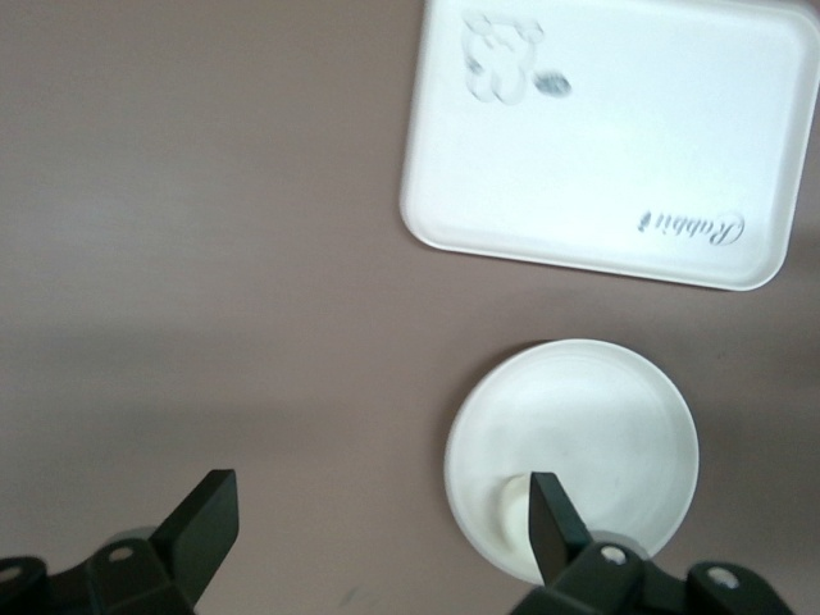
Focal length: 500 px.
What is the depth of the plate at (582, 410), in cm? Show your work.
Real size ≈ 20.2 cm
Edge pixels: (446, 486), (693, 427)
Apparent size = √((693 − 446)² + (486 − 427)²) = 254 px
Depth = focal length × real size ÷ apparent size = 500 × 20.2 ÷ 254 = 39.8 cm
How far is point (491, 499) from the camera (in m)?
0.404
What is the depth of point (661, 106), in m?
0.385
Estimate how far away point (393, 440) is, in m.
0.401
